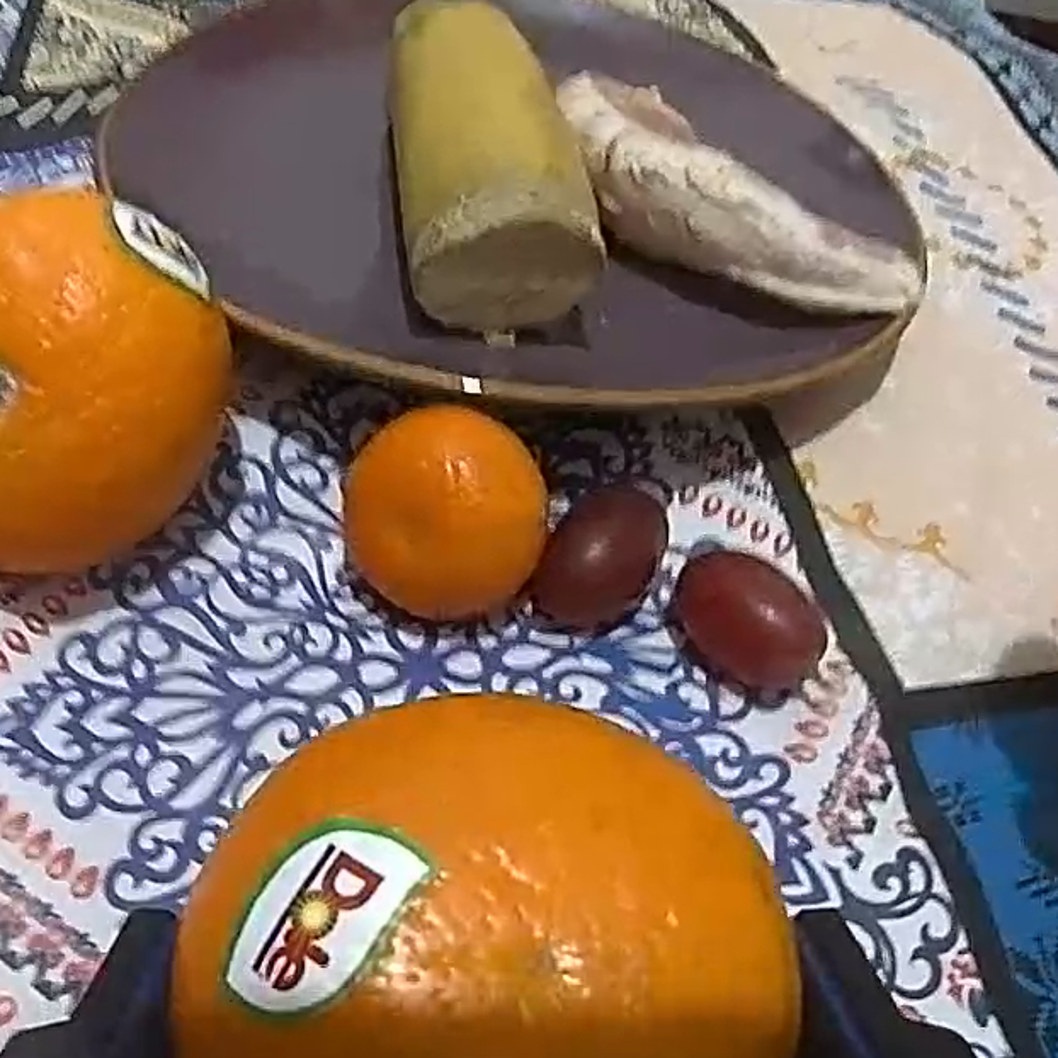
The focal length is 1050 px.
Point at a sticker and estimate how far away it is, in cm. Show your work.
Position in the image: (325, 921)
Edge pixels: (256, 1010), (378, 832)
Size in pixels = sqrt((378 - 256)^2 + (1010 - 832)^2) = 216 px
Real size ≈ 1.9 cm
Distance from the camera = focal length * real size / size in pixels = 1050 * 1.9 / 216 = 9.2 cm
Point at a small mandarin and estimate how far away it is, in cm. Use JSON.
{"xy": [448, 514], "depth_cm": 16.0}
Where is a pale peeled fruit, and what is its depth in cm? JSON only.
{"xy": [728, 199], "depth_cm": 19.6}
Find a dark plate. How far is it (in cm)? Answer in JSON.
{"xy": [286, 242], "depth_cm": 20.2}
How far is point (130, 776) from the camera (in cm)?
15.3
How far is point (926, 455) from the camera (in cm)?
21.1
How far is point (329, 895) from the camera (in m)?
0.09
